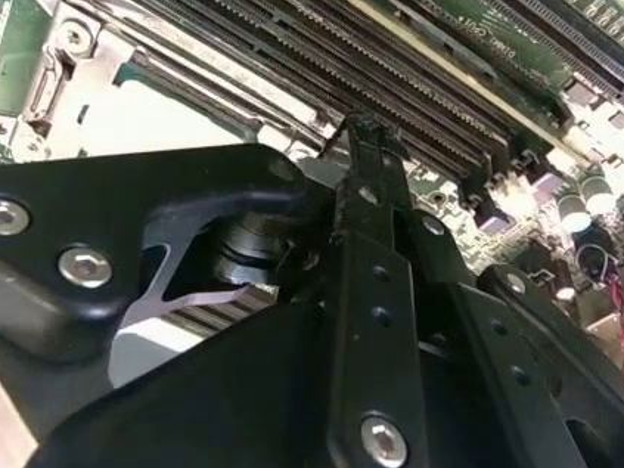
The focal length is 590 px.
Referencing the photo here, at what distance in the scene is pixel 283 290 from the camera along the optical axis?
11.2 centimetres

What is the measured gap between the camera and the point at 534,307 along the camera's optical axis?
4.39 inches

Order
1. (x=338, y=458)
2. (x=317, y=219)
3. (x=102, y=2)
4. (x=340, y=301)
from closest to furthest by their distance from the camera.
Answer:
(x=338, y=458), (x=340, y=301), (x=317, y=219), (x=102, y=2)

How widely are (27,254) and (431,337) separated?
63 mm

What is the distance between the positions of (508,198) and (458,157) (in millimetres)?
20

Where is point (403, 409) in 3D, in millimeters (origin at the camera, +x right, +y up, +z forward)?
(11, -20, 69)

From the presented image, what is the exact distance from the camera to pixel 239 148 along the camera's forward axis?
112 mm

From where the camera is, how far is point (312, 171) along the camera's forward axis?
0.126 metres

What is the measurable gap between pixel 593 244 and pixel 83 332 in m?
0.157

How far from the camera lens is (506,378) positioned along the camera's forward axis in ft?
0.266

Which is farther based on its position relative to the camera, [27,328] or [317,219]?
[317,219]

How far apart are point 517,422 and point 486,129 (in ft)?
0.339

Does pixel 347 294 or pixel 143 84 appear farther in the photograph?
pixel 143 84

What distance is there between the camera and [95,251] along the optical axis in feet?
0.241

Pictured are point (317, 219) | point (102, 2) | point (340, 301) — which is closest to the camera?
point (340, 301)

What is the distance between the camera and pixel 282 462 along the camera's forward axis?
0.212ft

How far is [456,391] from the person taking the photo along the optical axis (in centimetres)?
8.5

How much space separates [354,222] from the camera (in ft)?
0.353

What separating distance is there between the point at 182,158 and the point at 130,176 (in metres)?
0.012

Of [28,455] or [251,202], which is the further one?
[251,202]

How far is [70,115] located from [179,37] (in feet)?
0.140

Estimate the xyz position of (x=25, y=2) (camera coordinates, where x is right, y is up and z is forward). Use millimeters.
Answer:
(-76, 61, 150)

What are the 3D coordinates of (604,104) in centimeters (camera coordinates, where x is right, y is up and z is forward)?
(7.6, 3.4, 14.8)
